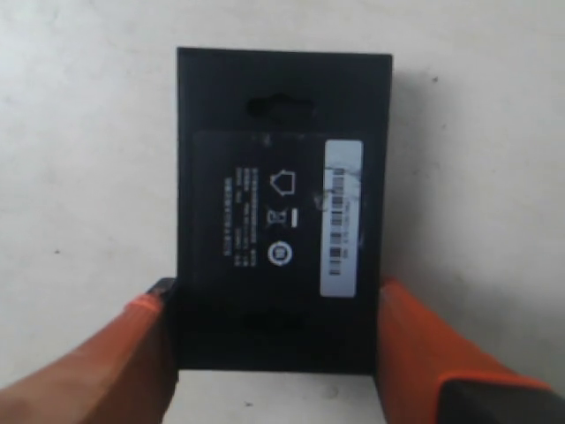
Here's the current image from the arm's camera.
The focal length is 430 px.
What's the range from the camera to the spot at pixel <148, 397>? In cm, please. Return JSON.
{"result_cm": 9.4}

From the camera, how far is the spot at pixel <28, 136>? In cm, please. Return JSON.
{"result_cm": 13.8}

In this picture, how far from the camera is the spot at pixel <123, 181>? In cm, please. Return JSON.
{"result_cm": 13.9}

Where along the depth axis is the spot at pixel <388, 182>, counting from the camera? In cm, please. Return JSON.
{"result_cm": 13.3}

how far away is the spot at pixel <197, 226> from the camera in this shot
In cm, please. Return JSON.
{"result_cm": 11.0}

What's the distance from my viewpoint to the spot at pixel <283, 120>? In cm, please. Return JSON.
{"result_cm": 10.7}

